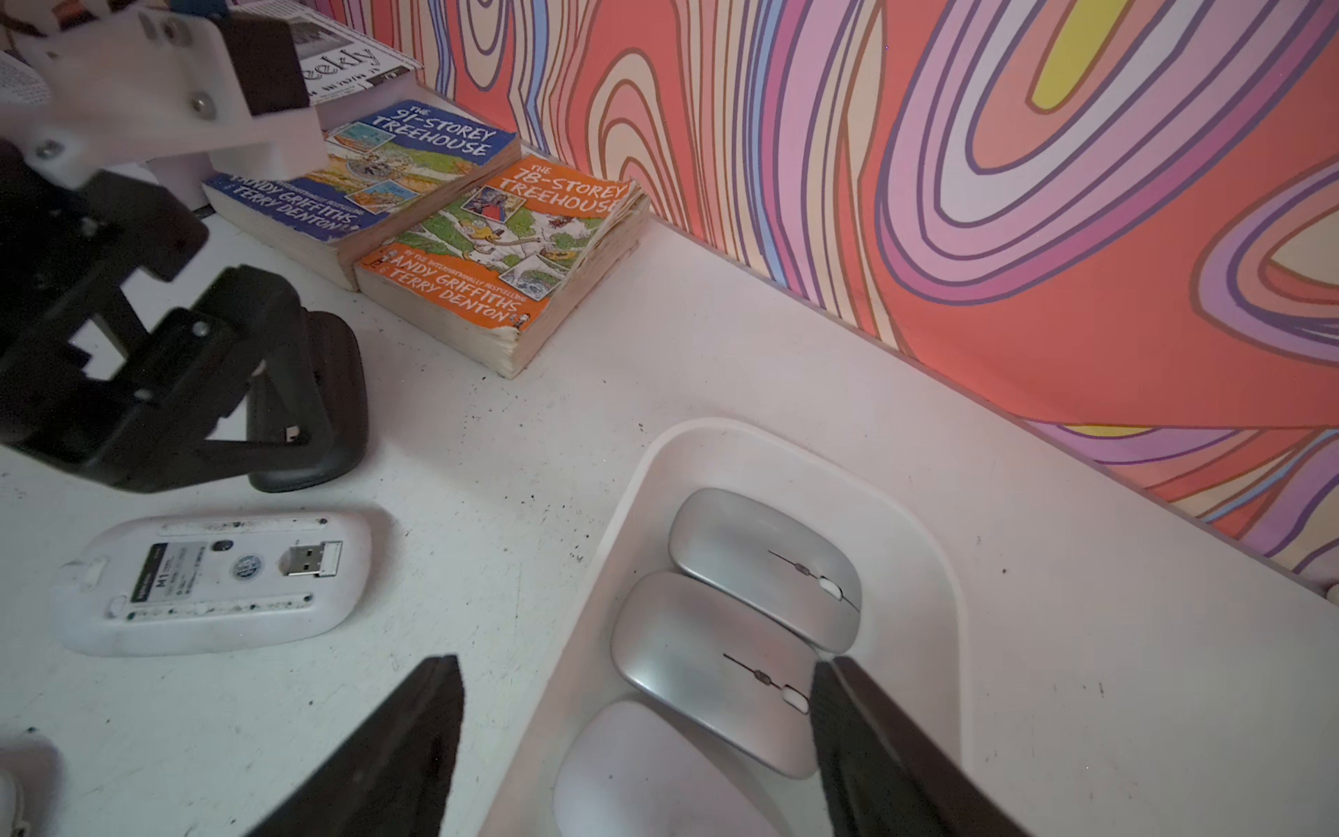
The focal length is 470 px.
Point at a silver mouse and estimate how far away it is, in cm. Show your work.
Pixel: (694, 646)
Edge pixels: (698, 722), (762, 615)
Size in pixels = √((762 − 698)² + (722 − 615)²) = 125 px
Physical size ≈ 6.0 cm
Distance = focal length × physical size ÷ size in pixels = 470 × 6.0 ÷ 125 = 22.6 cm
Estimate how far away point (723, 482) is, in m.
0.295
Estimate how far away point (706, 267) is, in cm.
43.3
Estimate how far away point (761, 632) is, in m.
0.240
